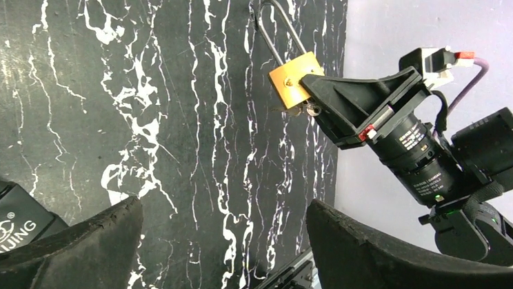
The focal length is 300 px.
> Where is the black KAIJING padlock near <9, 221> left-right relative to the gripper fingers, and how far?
Left: 4.8 inches.
